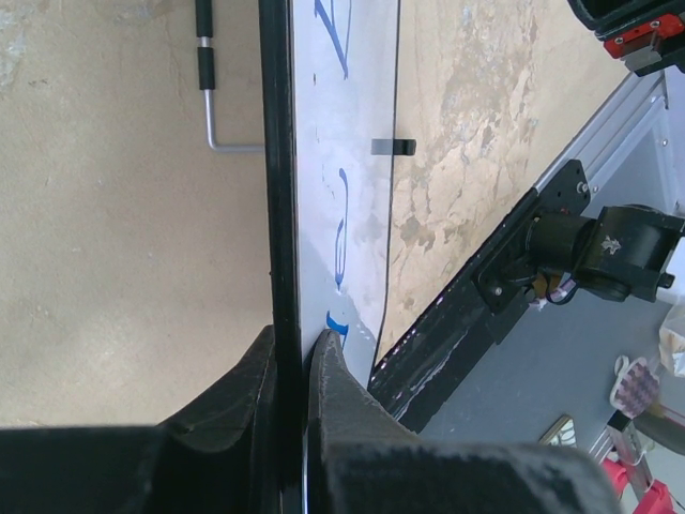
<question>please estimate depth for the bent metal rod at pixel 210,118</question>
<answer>Approximately 12.1 inches</answer>
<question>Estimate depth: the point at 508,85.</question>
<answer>Approximately 18.3 inches</answer>
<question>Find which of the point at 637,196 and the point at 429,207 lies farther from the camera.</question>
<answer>The point at 637,196</answer>
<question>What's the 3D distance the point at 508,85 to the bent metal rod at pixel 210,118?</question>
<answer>Approximately 12.2 inches</answer>
